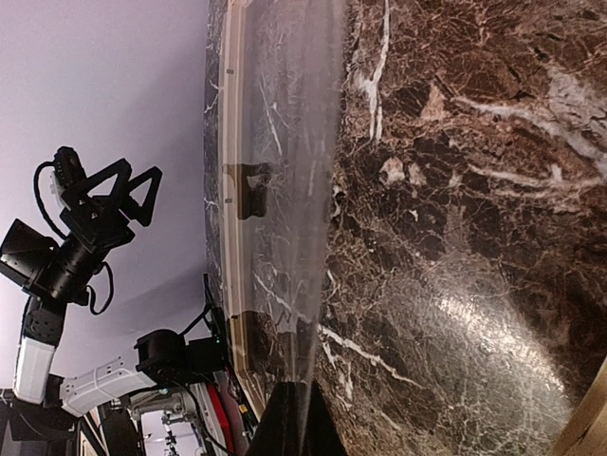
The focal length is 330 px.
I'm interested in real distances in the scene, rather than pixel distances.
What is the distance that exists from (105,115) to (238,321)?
1.464ft

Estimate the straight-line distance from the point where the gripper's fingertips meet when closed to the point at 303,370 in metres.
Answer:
0.169

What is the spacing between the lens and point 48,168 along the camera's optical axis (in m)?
0.488

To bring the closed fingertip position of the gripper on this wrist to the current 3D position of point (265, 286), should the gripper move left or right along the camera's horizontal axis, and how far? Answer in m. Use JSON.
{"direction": "left", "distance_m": 0.030}

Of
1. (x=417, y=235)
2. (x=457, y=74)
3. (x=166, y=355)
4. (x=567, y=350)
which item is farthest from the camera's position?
(x=166, y=355)

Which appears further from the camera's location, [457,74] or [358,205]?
[358,205]

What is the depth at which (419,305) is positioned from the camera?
0.129m

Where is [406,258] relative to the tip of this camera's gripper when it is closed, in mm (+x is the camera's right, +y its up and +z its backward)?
(48, 39, -41)

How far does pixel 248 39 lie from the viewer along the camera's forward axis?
27.5 cm

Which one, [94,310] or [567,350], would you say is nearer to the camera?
[567,350]

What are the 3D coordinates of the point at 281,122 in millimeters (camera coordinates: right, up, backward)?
(-11, 82, -240)

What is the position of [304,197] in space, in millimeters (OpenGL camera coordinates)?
(7, 21, -217)

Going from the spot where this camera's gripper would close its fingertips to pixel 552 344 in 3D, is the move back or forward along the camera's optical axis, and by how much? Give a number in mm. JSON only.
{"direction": "back", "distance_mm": 20}

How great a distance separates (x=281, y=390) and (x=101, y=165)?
1.967 ft

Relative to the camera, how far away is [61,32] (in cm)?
41.7

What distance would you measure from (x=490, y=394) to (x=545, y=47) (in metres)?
0.117

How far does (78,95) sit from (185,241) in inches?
14.40

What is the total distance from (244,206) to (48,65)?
1.652 feet

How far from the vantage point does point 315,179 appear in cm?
20.2

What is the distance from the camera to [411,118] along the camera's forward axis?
0.122 meters

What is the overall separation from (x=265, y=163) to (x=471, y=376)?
0.231 metres

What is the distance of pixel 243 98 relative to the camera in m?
0.290

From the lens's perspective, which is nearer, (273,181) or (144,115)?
(273,181)

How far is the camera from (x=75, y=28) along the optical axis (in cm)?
42.6

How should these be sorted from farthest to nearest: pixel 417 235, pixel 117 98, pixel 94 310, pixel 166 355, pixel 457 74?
pixel 94 310 → pixel 117 98 → pixel 166 355 → pixel 417 235 → pixel 457 74

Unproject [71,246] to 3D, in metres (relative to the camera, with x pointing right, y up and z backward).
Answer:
(-0.264, -0.021, -0.321)

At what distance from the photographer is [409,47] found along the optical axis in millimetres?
115
